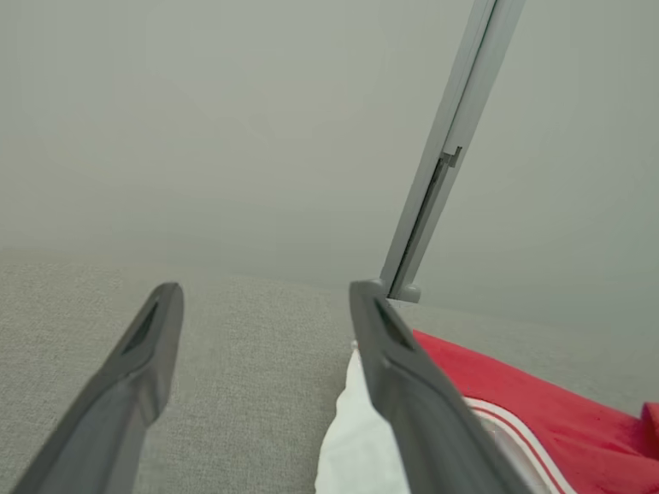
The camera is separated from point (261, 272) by 77.6 centimetres.
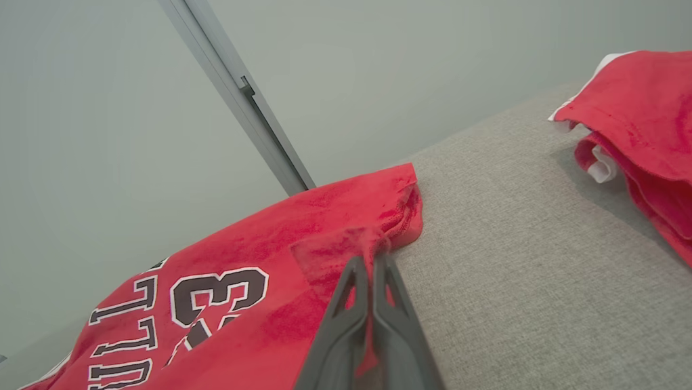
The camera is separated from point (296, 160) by 70.5 centimetres.
